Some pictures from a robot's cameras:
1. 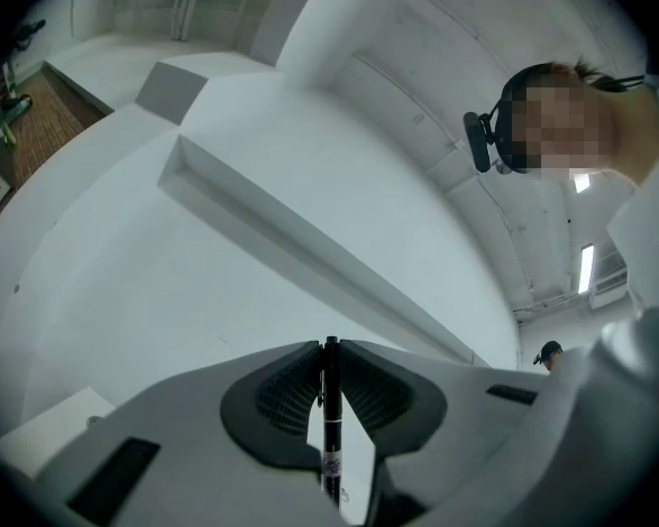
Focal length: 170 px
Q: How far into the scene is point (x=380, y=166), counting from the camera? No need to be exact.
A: Its depth is about 103 centimeters.
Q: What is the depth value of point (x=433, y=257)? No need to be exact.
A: Approximately 94 centimeters.
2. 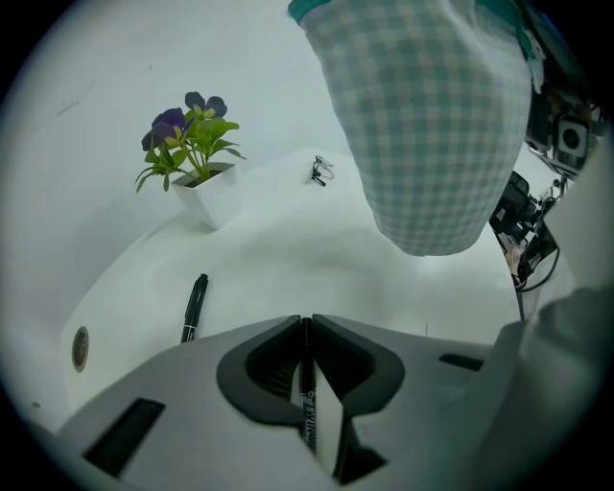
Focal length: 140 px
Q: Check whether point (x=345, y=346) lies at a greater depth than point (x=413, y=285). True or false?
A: false
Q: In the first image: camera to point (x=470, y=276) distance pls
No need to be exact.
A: Depth: 126 centimeters.
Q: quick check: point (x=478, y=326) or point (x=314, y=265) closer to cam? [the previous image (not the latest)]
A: Point (x=314, y=265) is nearer.
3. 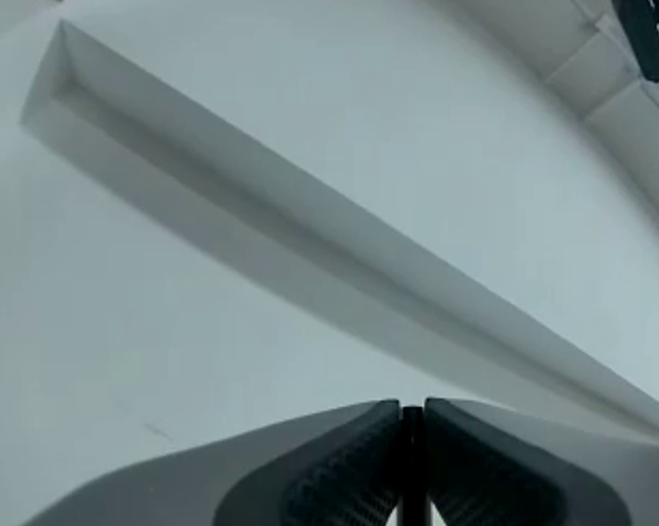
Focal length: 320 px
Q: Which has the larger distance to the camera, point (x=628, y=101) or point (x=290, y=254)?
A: Point (x=628, y=101) is the more distant one.
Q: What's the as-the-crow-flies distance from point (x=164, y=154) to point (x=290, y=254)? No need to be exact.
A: Roughly 33 centimeters in a straight line.
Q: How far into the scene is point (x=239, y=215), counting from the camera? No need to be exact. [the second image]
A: 20 centimeters or so.
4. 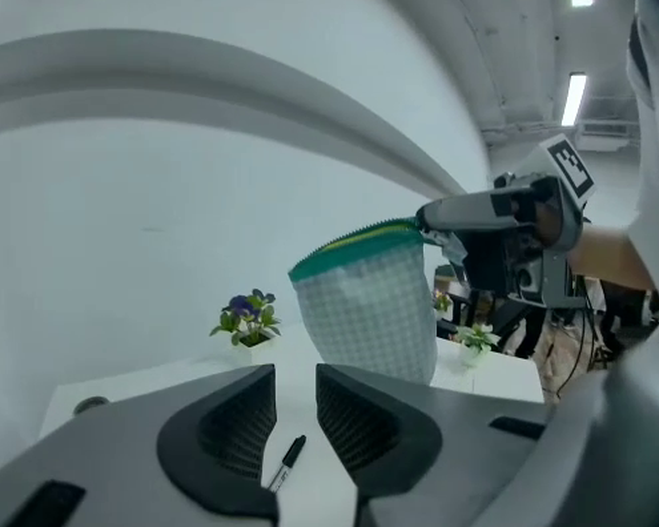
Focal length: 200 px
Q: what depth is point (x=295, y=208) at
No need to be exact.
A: I'd estimate 64 centimeters.
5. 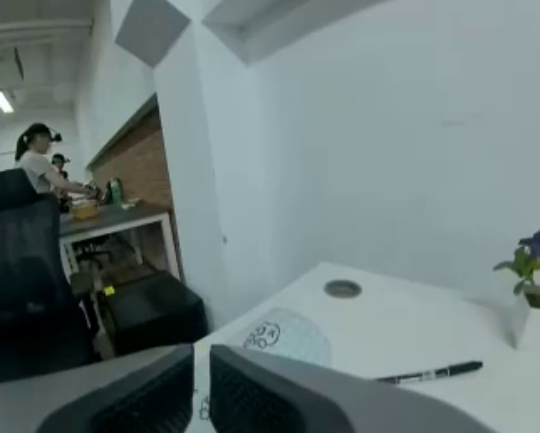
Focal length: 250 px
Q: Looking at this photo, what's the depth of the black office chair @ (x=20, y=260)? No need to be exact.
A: 77 centimeters or so.
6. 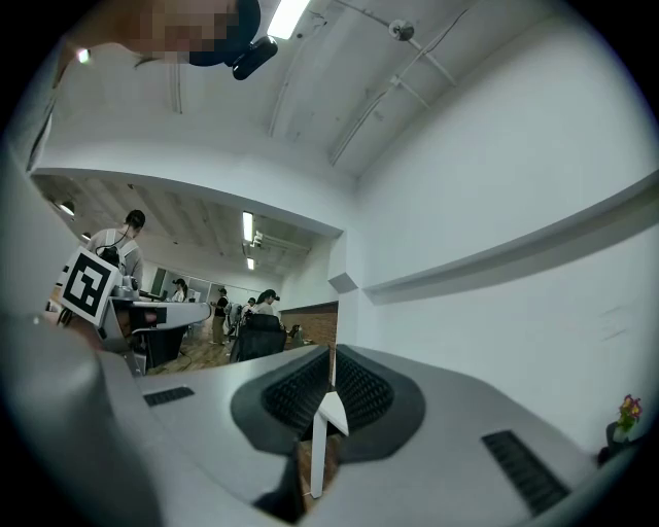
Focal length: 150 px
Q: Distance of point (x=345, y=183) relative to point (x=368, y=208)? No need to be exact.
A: I get 63 centimeters.
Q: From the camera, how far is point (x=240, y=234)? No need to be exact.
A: Depth: 469 centimeters.
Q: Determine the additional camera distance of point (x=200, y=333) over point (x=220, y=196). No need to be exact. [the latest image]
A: About 315 centimeters.
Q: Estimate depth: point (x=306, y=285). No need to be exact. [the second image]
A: It's roughly 13 centimeters from the lens.
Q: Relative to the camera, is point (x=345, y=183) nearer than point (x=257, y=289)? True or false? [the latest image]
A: true
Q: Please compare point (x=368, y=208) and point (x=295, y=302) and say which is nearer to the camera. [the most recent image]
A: It looks like point (x=368, y=208) is nearer.
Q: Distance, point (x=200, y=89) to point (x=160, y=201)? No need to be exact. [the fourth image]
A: It's about 35 centimeters.
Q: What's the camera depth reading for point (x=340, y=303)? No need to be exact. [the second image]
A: 12 centimeters or so.
